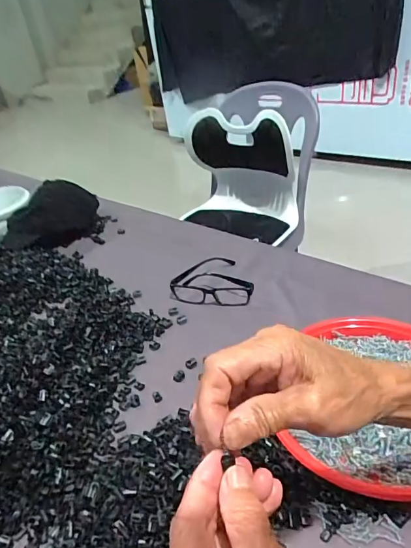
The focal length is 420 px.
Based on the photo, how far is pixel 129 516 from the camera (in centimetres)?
37.8

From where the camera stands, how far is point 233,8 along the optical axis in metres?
2.100

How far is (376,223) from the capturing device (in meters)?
2.105

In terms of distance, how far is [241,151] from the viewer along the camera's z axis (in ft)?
3.837

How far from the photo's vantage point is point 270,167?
1180mm

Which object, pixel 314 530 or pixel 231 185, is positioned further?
pixel 231 185

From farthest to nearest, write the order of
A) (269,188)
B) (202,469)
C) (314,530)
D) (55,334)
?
(269,188), (55,334), (314,530), (202,469)

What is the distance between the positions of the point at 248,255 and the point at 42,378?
1.327 ft

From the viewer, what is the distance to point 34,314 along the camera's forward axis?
0.701 m

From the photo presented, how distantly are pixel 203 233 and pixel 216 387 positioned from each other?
0.658 meters

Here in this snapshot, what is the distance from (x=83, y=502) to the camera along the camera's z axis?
0.405 meters

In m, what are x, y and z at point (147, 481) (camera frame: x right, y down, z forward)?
(-0.057, 0.203, 0.410)

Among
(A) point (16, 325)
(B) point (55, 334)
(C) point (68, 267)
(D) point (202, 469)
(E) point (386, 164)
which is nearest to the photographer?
(D) point (202, 469)

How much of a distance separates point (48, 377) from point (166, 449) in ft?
0.622

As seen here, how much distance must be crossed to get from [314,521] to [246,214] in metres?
1.006

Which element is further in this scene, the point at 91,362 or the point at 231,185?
the point at 231,185

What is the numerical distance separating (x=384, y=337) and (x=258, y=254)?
0.937 feet

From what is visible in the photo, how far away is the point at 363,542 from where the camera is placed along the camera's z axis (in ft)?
1.206

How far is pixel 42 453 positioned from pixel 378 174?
2.070m

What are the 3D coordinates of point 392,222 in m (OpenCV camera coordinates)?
(0.921, -0.255, 2.067)

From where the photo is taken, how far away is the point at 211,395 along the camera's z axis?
0.223 metres

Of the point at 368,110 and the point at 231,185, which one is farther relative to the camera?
the point at 368,110

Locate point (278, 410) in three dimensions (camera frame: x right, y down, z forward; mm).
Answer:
(39, 72, 221)
